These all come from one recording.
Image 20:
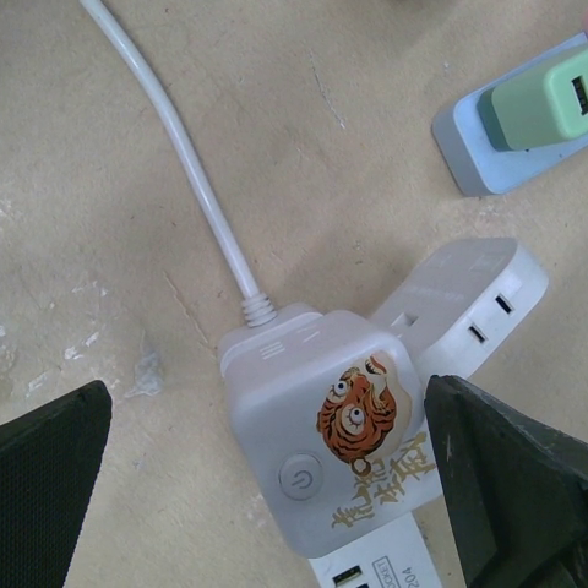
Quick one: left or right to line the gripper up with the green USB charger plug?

right

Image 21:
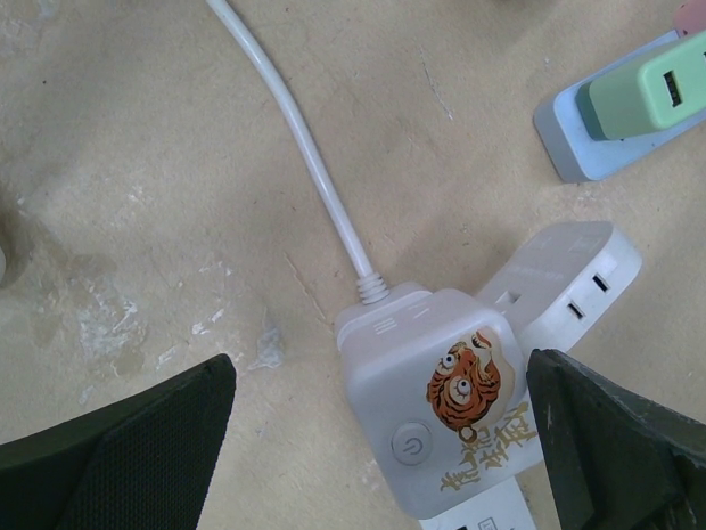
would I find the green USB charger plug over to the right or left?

right

